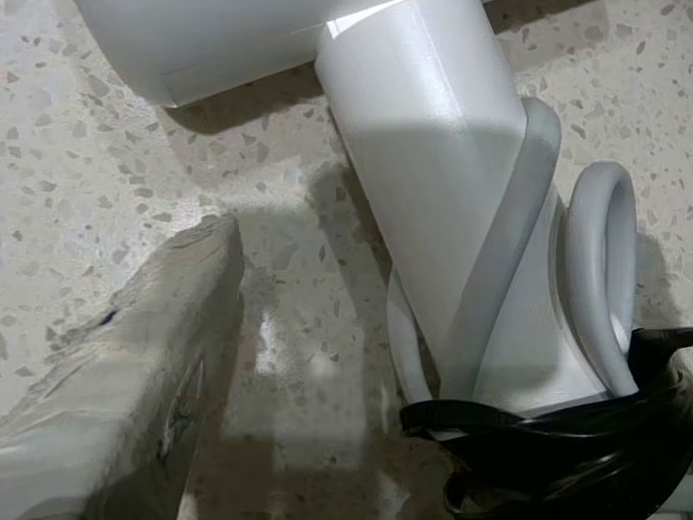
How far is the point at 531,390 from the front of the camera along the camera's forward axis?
0.337 ft

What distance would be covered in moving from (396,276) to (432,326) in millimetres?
18

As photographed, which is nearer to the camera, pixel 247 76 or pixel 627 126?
pixel 247 76

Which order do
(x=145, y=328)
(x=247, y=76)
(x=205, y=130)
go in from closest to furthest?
(x=145, y=328)
(x=247, y=76)
(x=205, y=130)

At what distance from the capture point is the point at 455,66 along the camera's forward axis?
4.37 inches

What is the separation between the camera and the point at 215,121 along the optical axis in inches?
6.21

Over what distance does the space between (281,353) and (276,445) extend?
0.86 inches

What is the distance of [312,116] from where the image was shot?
160mm

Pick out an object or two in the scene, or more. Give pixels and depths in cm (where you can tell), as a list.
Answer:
- white hair dryer (435, 181): 11.0 cm
- black tie (585, 455)

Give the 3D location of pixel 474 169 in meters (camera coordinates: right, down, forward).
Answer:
(0.022, -0.015, 0.108)

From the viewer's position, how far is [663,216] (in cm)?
16.5

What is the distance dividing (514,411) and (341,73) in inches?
2.58

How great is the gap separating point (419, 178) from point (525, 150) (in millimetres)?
18

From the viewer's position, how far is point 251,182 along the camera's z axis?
0.519 feet

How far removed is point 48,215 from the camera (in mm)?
155

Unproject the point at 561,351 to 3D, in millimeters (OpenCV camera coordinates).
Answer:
(35, 15, 103)

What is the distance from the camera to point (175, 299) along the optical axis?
0.099 m

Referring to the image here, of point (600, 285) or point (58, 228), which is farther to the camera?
point (58, 228)
